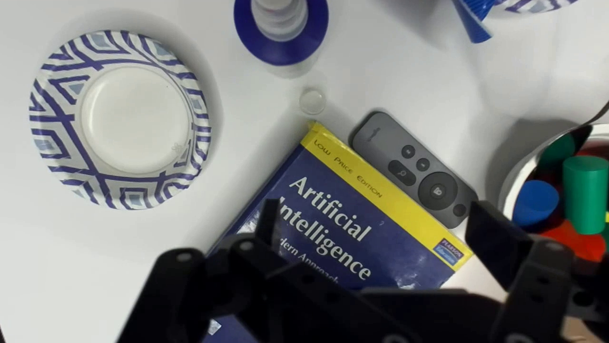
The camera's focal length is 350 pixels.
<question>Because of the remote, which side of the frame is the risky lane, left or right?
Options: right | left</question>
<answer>right</answer>
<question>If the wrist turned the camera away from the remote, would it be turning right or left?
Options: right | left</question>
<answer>left</answer>
